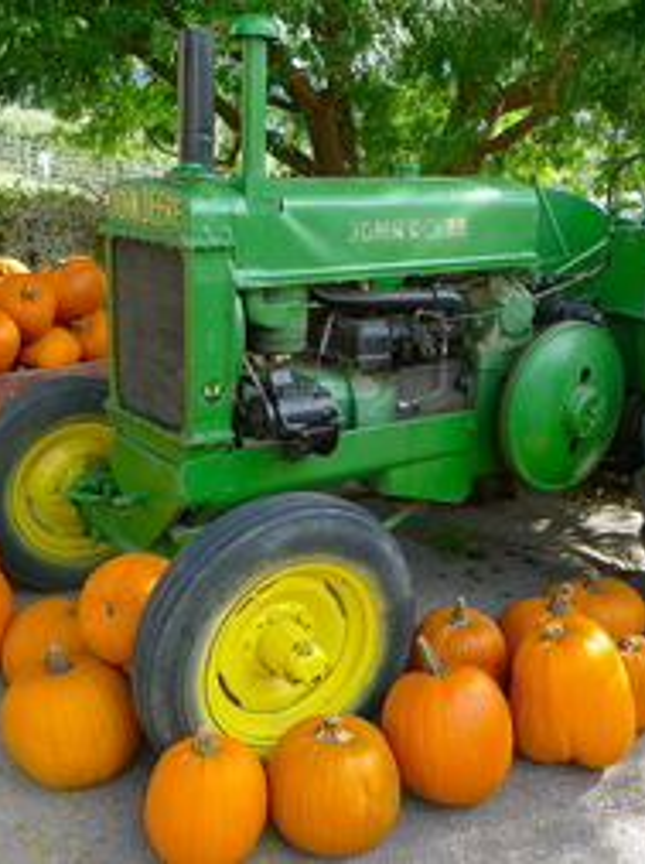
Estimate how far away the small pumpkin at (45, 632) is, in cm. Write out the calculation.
Edge pixels: (0, 658), (79, 631)
Actual size ≈ 28.0 cm
Size in pixels = √((79 − 0)² + (658 − 631)²) = 83 px
Focal length ≈ 990 px
Distance from the camera = focal length × actual size / size in pixels = 990 × 28.0 / 83 = 334.0 cm
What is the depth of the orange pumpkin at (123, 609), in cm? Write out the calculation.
Edge pixels: (141, 552), (101, 660)
Actual size ≈ 34.3 cm
Size in pixels = √((141 − 101)² + (660 − 552)²) = 115 px
Distance from the camera = focal length × actual size / size in pixels = 990 × 34.3 / 115 = 295.3 cm
